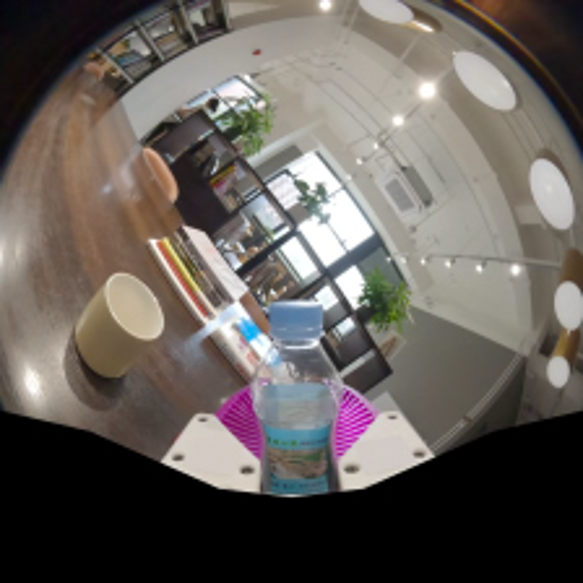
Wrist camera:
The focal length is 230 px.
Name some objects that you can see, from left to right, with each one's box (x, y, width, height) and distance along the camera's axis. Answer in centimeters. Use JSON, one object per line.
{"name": "beige cup", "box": [75, 273, 89, 104], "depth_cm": 16.1}
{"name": "orange chair", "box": [143, 148, 37, 55], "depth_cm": 81.0}
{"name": "book", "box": [146, 239, 60, 86], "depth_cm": 44.8}
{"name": "book", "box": [169, 234, 55, 76], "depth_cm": 51.2}
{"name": "book", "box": [177, 226, 70, 76], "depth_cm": 56.6}
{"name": "book", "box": [211, 312, 60, 68], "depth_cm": 54.3}
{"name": "green potted plant", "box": [219, 94, 57, 62], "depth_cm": 150.4}
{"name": "green potted plant", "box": [294, 180, 37, 44], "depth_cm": 177.8}
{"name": "green potted plant", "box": [359, 268, 52, 65], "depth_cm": 186.8}
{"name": "white ceiling air conditioner", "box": [375, 174, 49, 50], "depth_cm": 326.5}

